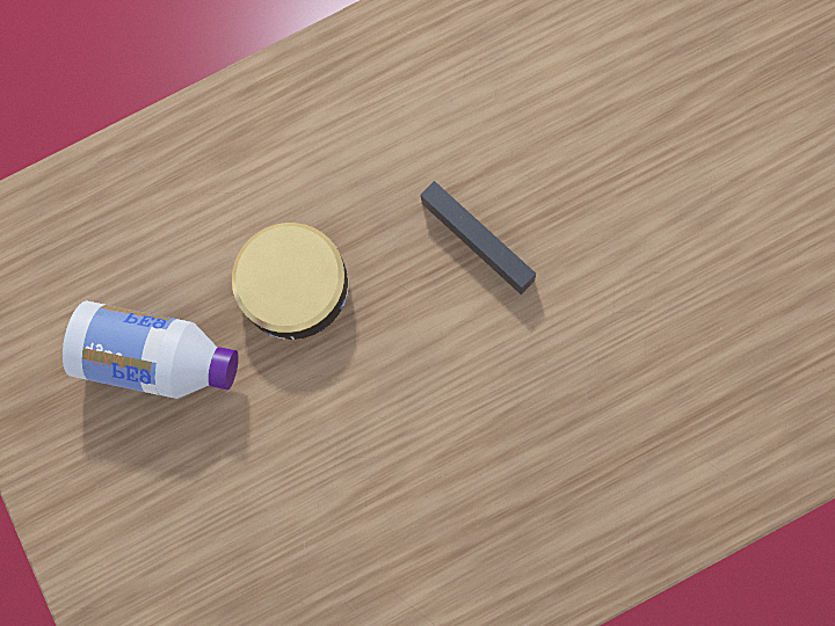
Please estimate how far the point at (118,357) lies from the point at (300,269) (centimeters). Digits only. 14.6
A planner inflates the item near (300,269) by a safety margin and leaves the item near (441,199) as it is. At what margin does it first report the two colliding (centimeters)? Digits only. 7.6
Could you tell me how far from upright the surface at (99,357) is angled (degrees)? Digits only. 61
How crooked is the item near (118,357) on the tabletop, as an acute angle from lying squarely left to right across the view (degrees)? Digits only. 12
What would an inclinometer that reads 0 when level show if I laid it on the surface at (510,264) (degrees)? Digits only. 0
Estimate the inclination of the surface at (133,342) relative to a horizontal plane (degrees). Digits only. 3
